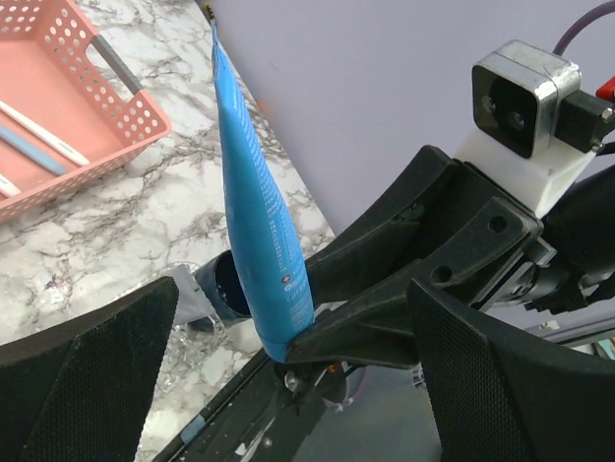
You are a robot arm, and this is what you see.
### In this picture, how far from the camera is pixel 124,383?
Approximately 4.2 inches

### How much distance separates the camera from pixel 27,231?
Approximately 15.7 inches

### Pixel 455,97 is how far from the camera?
Approximately 28.8 inches

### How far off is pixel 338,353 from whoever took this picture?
Approximately 7.6 inches

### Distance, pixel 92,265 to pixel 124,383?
Approximately 15.0 inches

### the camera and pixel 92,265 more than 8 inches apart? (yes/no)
Yes

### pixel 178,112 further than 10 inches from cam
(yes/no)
Yes

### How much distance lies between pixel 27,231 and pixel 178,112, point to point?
Approximately 13.5 inches

